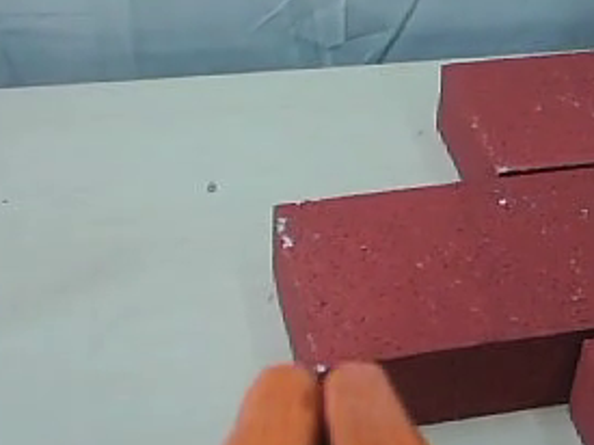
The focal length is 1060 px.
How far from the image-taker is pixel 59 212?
0.637 m

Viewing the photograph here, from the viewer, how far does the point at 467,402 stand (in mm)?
509

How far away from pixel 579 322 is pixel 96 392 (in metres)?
0.235

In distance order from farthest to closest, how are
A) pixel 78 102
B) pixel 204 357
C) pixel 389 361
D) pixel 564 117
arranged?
pixel 78 102
pixel 564 117
pixel 204 357
pixel 389 361

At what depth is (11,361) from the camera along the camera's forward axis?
54.5 centimetres

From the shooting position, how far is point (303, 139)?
69.9 centimetres

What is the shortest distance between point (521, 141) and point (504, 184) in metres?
0.044

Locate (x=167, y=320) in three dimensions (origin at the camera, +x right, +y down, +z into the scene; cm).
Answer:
(-6.9, 5.2, 56.7)

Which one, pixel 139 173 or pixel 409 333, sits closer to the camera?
pixel 409 333

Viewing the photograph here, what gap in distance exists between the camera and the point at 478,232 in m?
0.547

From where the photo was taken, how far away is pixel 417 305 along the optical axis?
0.505m

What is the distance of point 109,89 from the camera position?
74.5 centimetres

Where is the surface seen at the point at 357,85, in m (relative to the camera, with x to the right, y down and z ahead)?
(0.043, -0.098, 0.753)

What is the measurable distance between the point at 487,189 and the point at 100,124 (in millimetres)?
275

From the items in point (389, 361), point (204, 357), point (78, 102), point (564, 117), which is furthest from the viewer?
point (78, 102)

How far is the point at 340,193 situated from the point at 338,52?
0.188 metres

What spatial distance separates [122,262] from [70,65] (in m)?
0.234

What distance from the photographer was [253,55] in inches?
31.25

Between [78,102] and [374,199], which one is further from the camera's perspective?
[78,102]

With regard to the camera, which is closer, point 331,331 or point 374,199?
point 331,331

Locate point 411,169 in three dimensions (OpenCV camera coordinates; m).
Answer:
(0.073, -0.034, 0.674)

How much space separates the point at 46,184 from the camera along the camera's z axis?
0.660 m

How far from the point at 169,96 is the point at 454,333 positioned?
0.328 metres
